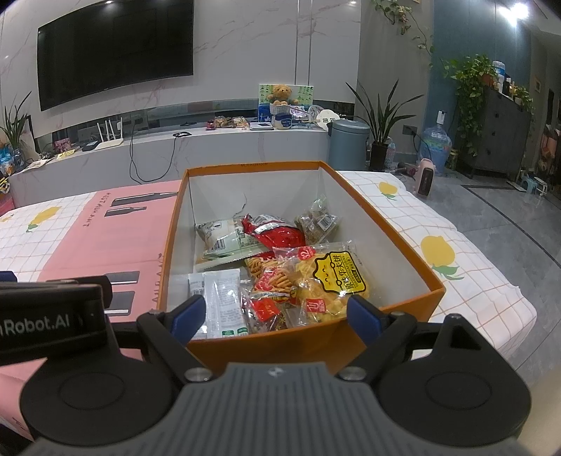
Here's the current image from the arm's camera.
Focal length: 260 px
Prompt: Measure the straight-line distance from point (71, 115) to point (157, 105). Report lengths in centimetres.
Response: 69.4

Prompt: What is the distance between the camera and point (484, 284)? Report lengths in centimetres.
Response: 32.2

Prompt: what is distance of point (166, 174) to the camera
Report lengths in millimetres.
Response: 1503

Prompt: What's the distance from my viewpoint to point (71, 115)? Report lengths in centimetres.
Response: 129.7

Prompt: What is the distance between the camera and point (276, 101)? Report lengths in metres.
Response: 1.539

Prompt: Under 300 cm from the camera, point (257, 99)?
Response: yes

